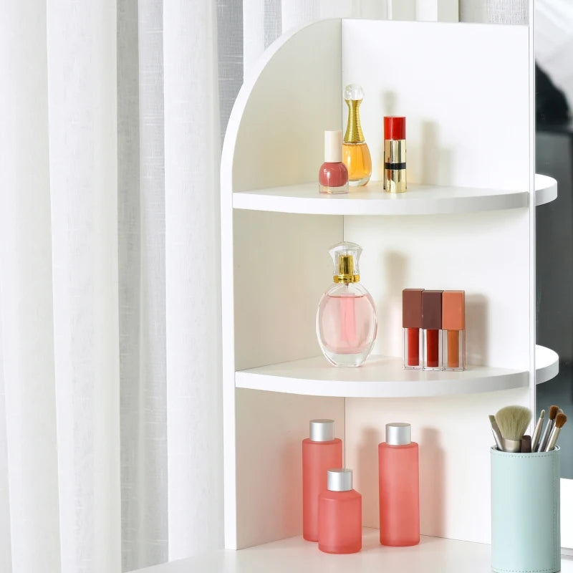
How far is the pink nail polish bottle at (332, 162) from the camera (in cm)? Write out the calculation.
Edges: (333, 130), (333, 194)
Actual span across the line of sight ≈ 6.3 cm
Apparent span = 194 - 130 = 64 px
Focal length ≈ 2440 px
Depth = focal length * actual span / apparent span = 2440 * 6.3 / 64 = 240.2 cm
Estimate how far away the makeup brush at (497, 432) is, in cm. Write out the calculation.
Edges: (491, 414), (501, 451)
Actual span across the line of sight ≈ 3.7 cm
Apparent span = sqrt((501 - 491)^2 + (451 - 414)^2) = 38 px
Depth = focal length * actual span / apparent span = 2440 * 3.7 / 38 = 237.6 cm
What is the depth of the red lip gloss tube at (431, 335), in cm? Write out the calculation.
Edges: (432, 290), (431, 370)
Actual span across the line of sight ≈ 8.0 cm
Apparent span = sqrt((432 - 431)^2 + (370 - 290)^2) = 80 px
Depth = focal length * actual span / apparent span = 2440 * 8.0 / 80 = 244.0 cm
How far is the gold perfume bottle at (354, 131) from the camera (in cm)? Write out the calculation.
Edges: (347, 85), (360, 187)
Actual span across the line of sight ≈ 10.5 cm
Apparent span = sqrt((360 - 347)^2 + (187 - 85)^2) = 103 px
Depth = focal length * actual span / apparent span = 2440 * 10.5 / 103 = 248.7 cm
